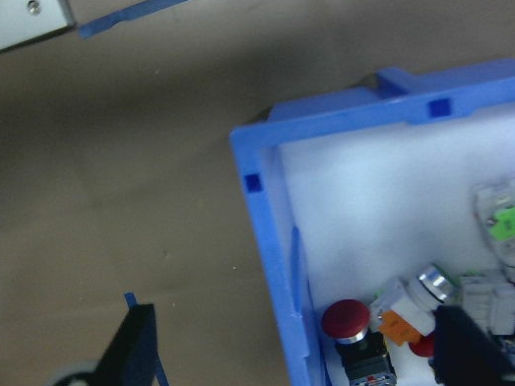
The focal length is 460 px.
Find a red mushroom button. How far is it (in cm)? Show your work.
Position in the image: (346, 320)
Opposite edges: (322, 327), (368, 311)
Apparent size = √((368 - 322)² + (327 - 311)²) = 49 px
Physical size ≈ 3.9 cm
Distance from the camera = focal length · physical size / apparent size = 460 · 3.9 / 49 = 36.6 cm
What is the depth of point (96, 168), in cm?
39.2
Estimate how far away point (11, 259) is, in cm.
42.9
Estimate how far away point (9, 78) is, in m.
0.38
